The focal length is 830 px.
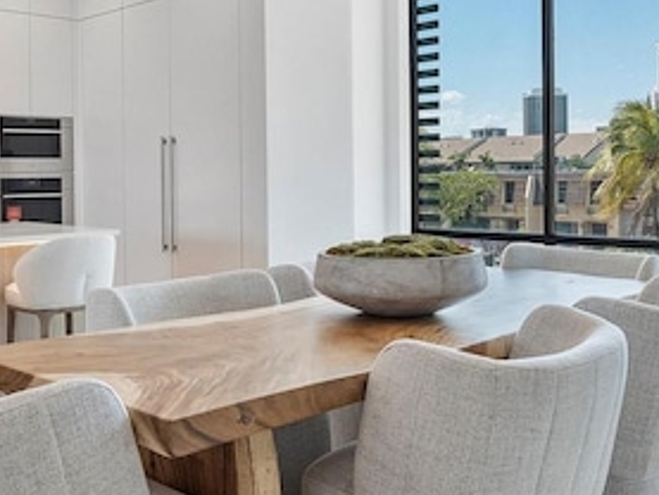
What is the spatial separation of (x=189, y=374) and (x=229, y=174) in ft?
10.8

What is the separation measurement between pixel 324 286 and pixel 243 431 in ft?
2.52

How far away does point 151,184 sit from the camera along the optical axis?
5.36 metres

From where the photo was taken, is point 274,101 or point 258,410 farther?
point 274,101

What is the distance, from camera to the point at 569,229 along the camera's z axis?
20.5 feet

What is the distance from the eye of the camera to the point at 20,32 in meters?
5.72

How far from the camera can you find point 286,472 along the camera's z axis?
236 cm

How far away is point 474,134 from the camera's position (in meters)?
6.78

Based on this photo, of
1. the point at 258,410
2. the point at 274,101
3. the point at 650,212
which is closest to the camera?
the point at 258,410

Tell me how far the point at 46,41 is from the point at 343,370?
5.00 m

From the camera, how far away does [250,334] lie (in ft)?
6.67

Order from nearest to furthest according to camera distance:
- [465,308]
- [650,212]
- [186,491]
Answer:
[186,491], [465,308], [650,212]

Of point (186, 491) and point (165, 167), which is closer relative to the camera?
point (186, 491)

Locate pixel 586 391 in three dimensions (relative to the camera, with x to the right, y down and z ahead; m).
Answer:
(0.46, 0.25, 1.57)

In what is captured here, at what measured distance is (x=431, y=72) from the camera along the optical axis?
7.03 metres

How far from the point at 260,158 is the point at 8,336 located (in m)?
1.64

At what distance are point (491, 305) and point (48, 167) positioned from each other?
4376mm

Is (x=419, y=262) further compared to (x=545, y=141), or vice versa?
(x=545, y=141)

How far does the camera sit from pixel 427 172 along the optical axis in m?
7.14

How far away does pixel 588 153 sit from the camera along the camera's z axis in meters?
6.11

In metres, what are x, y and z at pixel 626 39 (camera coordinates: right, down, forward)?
(2.05, -1.45, 5.79)

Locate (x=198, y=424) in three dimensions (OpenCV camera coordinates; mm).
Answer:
(-222, 293, 1408)

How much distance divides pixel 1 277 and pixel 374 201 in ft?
12.8
